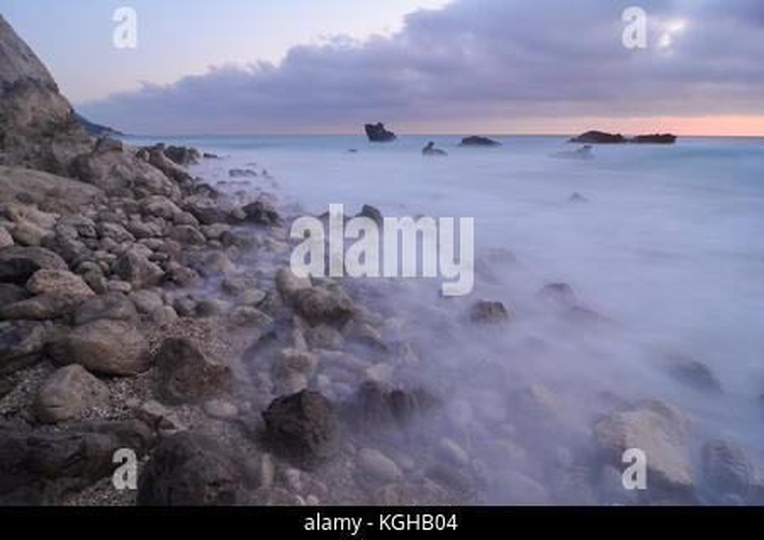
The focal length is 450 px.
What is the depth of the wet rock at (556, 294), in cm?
429.7
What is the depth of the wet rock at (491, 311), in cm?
372.9
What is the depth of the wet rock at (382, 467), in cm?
215.8
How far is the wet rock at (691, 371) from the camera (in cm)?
317.6
